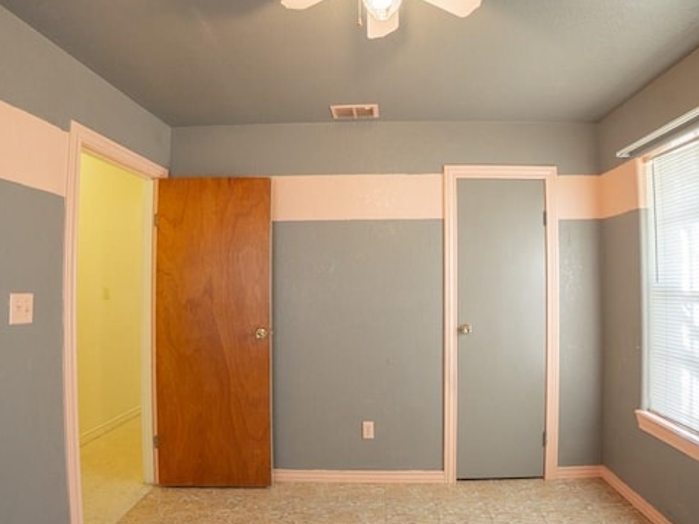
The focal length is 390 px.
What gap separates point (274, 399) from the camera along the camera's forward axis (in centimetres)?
253

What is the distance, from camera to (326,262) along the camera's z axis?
8.35 feet

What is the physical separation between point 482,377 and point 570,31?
1.90 meters

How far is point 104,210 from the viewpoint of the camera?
3.60 m

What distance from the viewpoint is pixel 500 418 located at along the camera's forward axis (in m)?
2.37

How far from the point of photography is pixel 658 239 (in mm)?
1935

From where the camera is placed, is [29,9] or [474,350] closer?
[29,9]

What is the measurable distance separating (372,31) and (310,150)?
133 centimetres

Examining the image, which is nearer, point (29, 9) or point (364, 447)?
point (29, 9)

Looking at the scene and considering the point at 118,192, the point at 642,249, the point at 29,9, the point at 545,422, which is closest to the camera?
the point at 29,9

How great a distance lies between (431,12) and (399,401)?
2091 millimetres

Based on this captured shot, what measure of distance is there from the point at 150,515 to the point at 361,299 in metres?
1.67

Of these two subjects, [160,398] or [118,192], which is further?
[118,192]

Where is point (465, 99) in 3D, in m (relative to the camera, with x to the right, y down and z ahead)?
(0.67, -0.92, 2.19)

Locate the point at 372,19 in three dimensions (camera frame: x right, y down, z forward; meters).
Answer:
(0.08, -0.78, 1.27)

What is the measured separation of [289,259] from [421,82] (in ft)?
4.35

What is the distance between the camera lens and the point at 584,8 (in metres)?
1.42

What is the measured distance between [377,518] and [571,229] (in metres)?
2.08

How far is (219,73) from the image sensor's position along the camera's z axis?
2028 mm

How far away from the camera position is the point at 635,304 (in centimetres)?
204

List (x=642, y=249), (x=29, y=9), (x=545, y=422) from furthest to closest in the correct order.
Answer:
(x=545, y=422) > (x=642, y=249) > (x=29, y=9)

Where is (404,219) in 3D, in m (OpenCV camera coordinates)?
(0.37, -0.27, 2.50)

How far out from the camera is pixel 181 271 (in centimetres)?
251
